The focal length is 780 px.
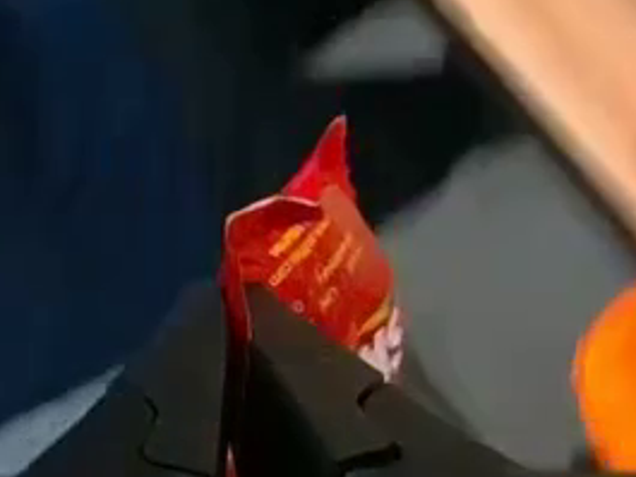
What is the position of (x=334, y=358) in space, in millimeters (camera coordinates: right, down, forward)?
(1, 12, 83)

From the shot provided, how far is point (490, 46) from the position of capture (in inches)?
18.23

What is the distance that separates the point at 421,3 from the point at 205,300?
41.8 centimetres

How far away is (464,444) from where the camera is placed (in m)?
0.069

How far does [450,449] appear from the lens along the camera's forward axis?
0.219 feet

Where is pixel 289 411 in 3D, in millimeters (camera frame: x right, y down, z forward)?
(-3, 16, 74)

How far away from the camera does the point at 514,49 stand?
454mm

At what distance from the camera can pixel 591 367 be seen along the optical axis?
1.193 feet

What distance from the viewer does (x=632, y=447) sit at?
378 millimetres

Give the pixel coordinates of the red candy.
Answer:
(320,276)

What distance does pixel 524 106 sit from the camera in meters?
0.466

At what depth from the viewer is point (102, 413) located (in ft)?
0.218
